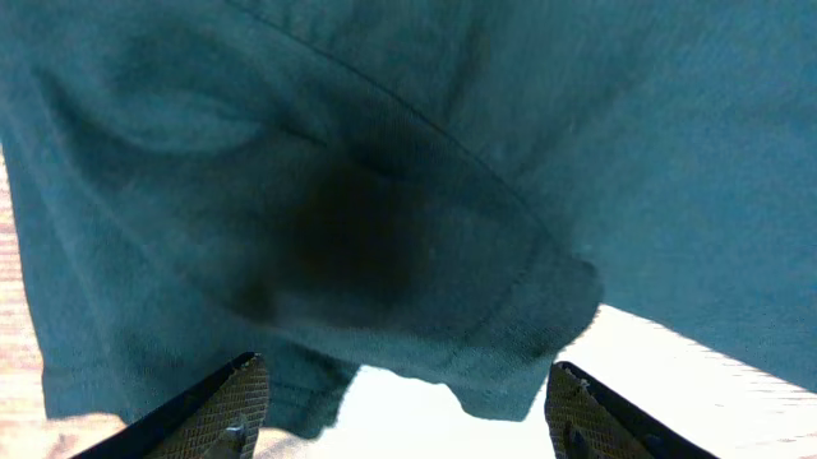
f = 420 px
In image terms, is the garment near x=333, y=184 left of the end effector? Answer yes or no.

Yes.

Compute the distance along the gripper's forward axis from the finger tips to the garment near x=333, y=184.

6 cm forward.

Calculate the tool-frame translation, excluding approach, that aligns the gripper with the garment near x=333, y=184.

2 cm left and 3 cm up.

